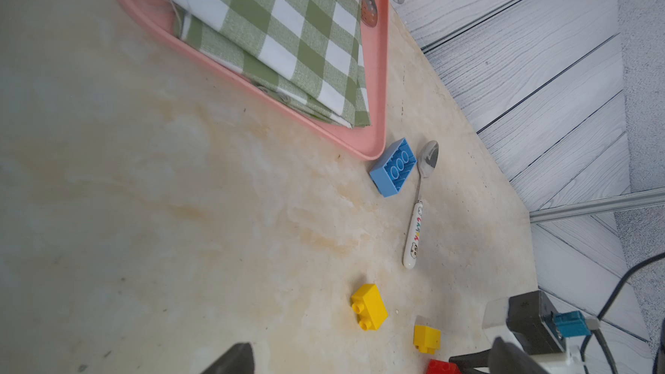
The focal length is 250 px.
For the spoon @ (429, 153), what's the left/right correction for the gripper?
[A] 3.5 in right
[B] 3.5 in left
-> A
